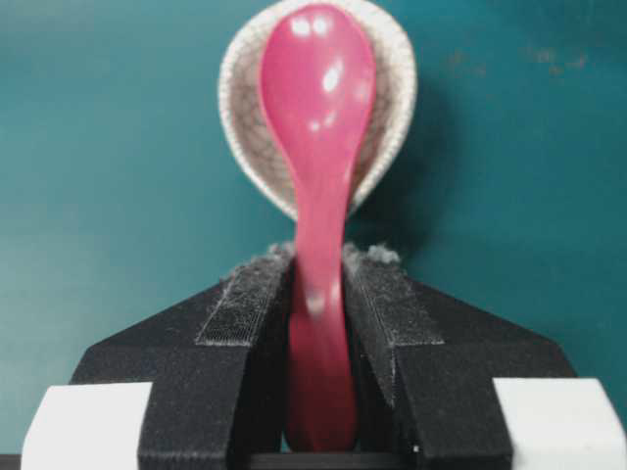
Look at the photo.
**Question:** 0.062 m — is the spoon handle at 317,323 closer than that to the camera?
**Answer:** no

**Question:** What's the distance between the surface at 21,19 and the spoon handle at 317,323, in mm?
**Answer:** around 205 mm

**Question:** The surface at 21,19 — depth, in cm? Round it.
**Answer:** around 27 cm

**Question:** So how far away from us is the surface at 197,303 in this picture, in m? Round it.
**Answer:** around 0.11 m

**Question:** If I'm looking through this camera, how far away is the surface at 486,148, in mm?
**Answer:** around 211 mm

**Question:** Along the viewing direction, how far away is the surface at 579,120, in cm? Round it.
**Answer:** around 21 cm

